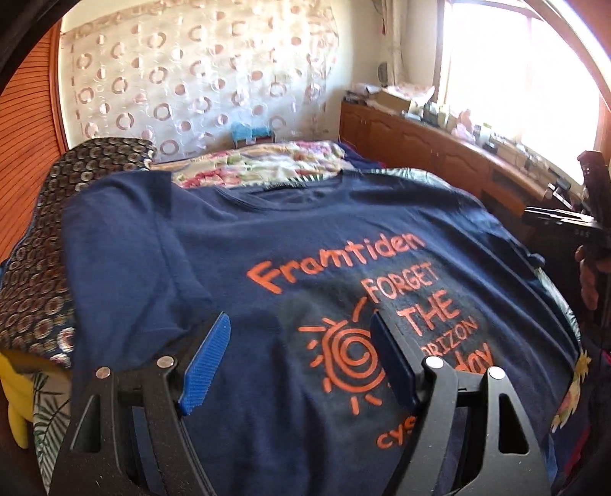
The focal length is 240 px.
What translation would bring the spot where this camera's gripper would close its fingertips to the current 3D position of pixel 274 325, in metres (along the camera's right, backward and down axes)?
(-0.019, -0.042, 0.017)

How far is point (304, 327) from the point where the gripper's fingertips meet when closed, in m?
0.045

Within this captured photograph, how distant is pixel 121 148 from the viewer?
220 mm

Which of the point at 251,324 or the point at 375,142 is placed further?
the point at 375,142

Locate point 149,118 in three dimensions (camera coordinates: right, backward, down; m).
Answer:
(-1.157, -1.314, -1.065)

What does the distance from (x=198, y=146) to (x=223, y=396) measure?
6.510 ft

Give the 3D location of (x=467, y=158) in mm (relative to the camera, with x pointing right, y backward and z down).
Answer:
(963, -1009, -565)

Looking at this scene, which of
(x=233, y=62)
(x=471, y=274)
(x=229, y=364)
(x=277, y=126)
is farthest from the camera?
(x=277, y=126)

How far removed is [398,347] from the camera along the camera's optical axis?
80mm

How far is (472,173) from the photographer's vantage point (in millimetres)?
1012

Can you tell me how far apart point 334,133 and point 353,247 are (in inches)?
85.39

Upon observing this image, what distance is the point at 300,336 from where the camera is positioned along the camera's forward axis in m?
0.167

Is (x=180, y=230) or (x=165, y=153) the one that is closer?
(x=180, y=230)

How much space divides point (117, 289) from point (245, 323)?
0.345ft

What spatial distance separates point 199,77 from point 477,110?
209.6cm

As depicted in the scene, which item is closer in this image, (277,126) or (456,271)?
(456,271)

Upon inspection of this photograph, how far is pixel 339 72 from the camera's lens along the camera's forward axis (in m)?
1.629

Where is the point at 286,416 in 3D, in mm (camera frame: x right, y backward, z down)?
(-8, -124, 100)

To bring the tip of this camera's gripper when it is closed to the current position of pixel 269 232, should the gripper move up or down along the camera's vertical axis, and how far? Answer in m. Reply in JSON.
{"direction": "up", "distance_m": 0.061}

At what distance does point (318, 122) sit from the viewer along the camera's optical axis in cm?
190.4

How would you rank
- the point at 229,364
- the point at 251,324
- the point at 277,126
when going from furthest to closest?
the point at 277,126
the point at 251,324
the point at 229,364

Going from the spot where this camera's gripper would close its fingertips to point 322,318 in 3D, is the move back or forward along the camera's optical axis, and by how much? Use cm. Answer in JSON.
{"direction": "forward", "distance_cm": 4.9}

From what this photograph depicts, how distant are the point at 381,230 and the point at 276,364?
0.191 meters

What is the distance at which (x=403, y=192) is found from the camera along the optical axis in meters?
0.320

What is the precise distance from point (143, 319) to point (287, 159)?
1.108 metres

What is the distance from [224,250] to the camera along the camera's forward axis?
22.1 cm

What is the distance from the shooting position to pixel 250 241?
0.234m
